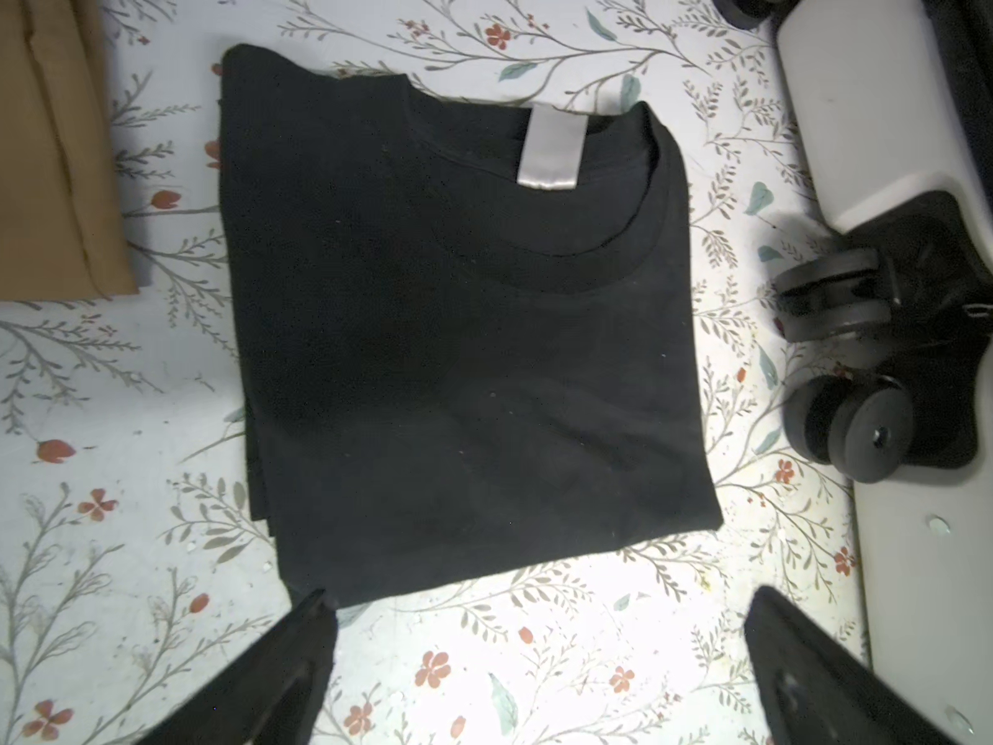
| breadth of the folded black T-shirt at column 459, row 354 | 24.2 cm |
